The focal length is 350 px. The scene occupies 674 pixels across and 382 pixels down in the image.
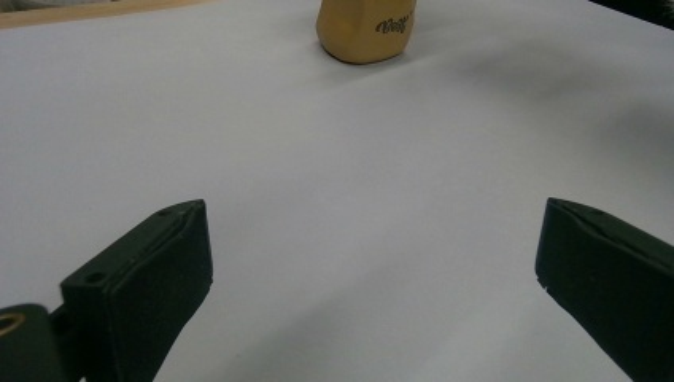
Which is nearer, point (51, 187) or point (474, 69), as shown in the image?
point (51, 187)

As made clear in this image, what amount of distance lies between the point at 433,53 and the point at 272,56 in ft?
0.50

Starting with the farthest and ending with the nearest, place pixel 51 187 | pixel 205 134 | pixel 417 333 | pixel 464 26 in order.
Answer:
pixel 464 26 → pixel 205 134 → pixel 51 187 → pixel 417 333

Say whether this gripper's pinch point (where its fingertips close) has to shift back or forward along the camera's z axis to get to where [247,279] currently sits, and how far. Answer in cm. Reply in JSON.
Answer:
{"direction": "forward", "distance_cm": 4.0}

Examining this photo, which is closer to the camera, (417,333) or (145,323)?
(145,323)

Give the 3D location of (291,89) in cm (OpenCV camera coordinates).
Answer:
(-3.5, -7.7, 26.2)

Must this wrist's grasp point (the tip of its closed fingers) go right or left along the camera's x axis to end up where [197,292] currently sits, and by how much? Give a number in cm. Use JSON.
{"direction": "left", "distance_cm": 4.3}

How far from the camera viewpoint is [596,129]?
26.7 centimetres

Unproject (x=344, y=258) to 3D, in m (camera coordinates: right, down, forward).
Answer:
(0.003, 0.032, 0.166)

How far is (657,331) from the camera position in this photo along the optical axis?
0.207ft

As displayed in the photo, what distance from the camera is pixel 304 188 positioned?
7.66 inches

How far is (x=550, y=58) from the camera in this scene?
0.35 meters

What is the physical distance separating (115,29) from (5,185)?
0.620 ft

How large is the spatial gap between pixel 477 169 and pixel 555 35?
28.8 centimetres

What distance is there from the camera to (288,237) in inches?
6.73

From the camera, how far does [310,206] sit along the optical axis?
18.6 centimetres

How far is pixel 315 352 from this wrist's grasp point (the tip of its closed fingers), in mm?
63

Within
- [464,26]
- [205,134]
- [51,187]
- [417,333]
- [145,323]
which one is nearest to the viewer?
[145,323]

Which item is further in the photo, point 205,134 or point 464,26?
point 464,26

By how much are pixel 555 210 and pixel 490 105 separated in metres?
0.21

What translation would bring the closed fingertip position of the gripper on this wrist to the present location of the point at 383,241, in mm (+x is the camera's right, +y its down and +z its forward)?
(14, 18, 61)

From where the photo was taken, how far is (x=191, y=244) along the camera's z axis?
0.259 feet

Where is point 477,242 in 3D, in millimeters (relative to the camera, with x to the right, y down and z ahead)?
(73, 27, 180)

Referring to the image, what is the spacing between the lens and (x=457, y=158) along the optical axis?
0.23m

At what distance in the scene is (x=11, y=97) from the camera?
22.4cm

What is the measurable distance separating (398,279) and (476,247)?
0.157ft

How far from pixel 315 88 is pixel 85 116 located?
15.6 centimetres
